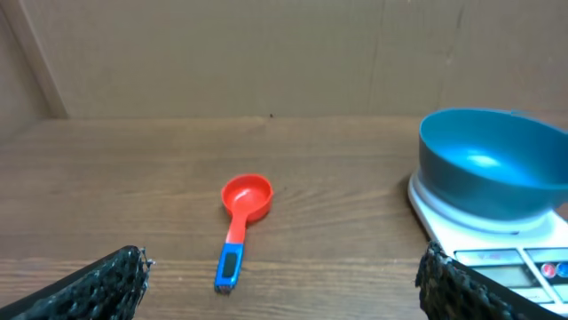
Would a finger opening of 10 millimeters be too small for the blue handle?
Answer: yep
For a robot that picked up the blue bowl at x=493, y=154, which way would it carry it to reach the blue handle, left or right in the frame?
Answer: left
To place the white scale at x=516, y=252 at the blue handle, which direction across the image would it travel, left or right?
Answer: left
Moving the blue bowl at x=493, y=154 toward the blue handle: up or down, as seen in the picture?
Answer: down
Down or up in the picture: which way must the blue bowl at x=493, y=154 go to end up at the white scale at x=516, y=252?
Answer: down
